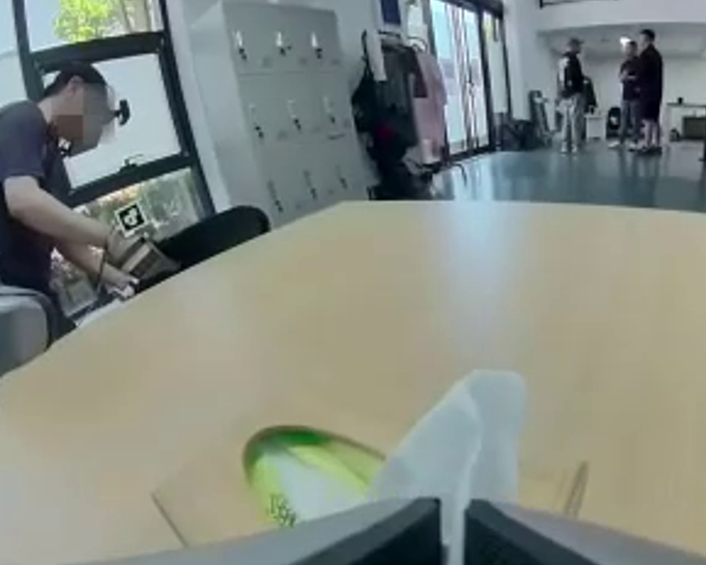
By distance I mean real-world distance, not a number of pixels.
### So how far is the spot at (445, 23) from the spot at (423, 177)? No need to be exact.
Approximately 2.36m.

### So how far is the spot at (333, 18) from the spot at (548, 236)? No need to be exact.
Approximately 2.45m.

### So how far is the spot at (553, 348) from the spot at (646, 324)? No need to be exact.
Approximately 0.10m.

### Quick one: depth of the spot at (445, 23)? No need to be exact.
Approximately 4.12m.

